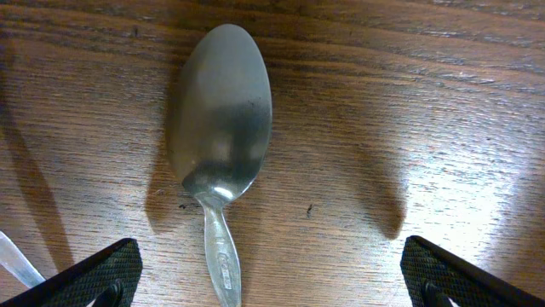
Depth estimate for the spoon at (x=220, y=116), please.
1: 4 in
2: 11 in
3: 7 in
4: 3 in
4
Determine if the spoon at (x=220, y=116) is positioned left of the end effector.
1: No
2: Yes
2
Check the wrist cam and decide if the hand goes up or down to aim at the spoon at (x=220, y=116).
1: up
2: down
1
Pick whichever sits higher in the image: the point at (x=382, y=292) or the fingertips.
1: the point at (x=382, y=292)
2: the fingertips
2
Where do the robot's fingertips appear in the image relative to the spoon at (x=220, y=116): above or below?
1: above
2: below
2
